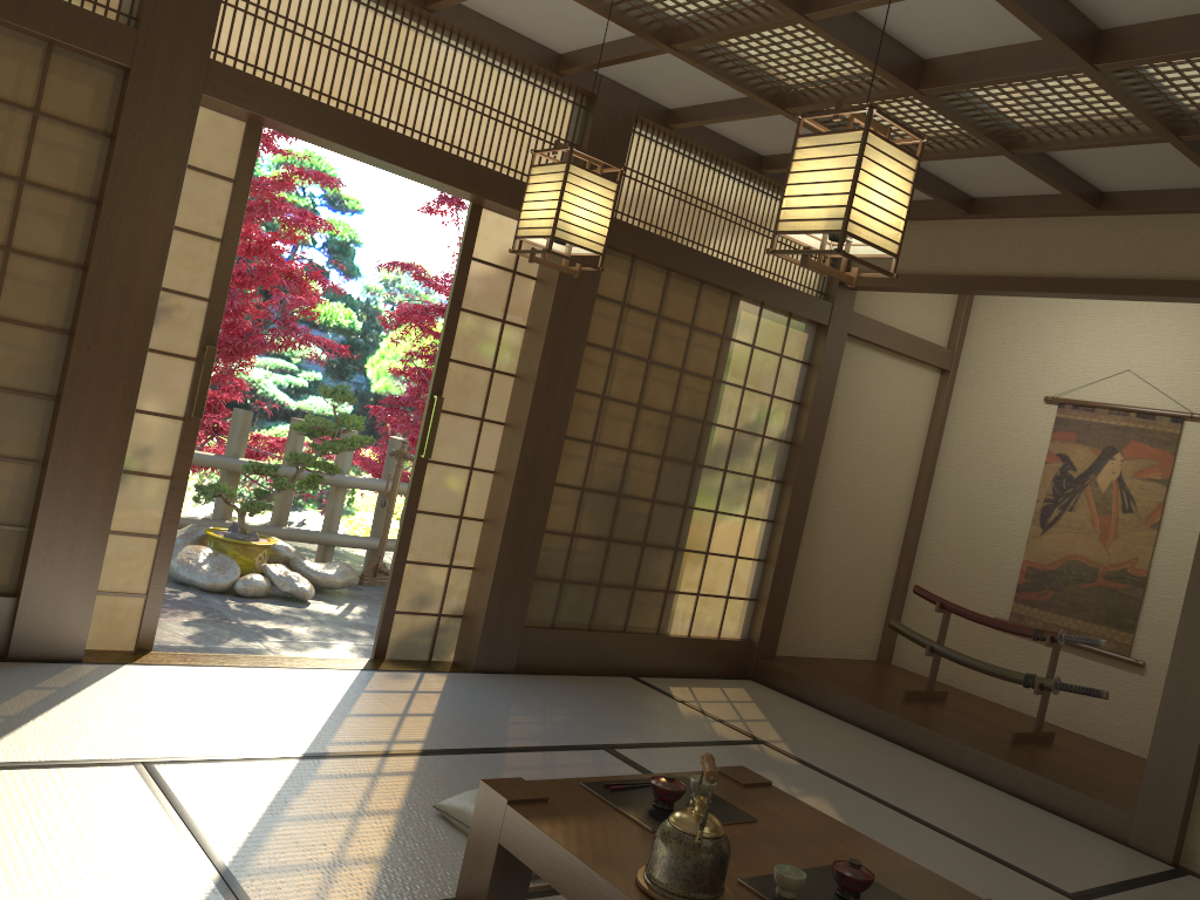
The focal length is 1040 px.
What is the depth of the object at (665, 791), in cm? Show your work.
Opposite edges: (649, 785), (686, 785)
True size ≈ 10.0 cm
Size in the image = 686 - 649 = 37 px
Depth = focal length · true size / size in the image = 1040 · 10.0 / 37 = 281.1 cm
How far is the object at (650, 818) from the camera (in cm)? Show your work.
Opposite edges: (582, 781), (755, 820)
True size ≈ 48.3 cm
Size in the image = √((755 - 582)² + (820 - 781)²) = 177 px
Depth = focal length · true size / size in the image = 1040 · 48.3 / 177 = 283.8 cm
